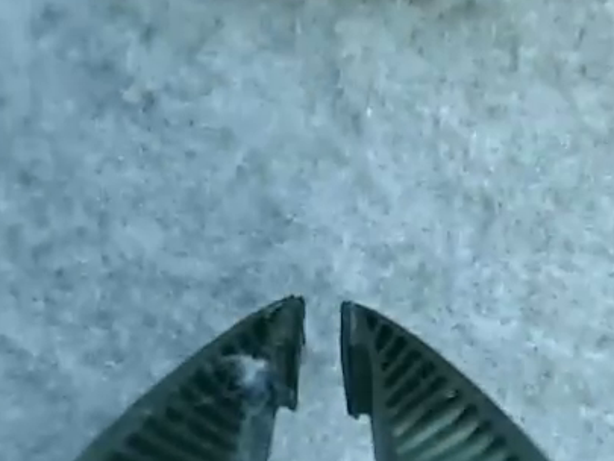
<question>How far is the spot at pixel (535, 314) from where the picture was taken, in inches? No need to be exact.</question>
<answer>6 inches.</answer>
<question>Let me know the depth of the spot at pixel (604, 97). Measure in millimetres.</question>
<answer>157 millimetres.</answer>
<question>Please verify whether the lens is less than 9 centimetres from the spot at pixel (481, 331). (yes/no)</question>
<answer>No.</answer>
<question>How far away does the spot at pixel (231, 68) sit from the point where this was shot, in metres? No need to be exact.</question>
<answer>0.15 metres.</answer>
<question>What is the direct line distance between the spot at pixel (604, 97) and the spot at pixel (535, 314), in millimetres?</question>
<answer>55 millimetres.</answer>
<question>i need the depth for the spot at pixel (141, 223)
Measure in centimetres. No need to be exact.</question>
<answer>14 centimetres.</answer>
